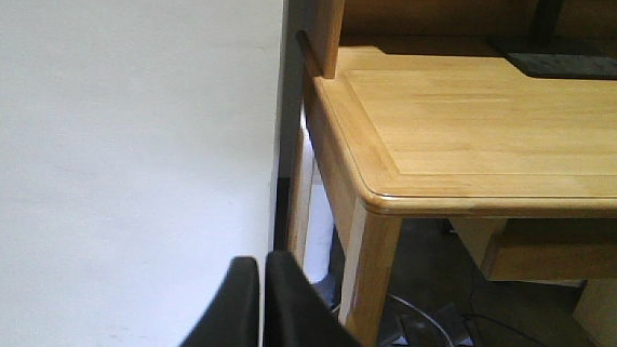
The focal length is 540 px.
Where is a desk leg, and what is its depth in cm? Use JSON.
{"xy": [375, 234], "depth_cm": 54.8}
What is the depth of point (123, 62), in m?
0.717
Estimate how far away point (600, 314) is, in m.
1.314
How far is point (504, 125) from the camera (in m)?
0.648
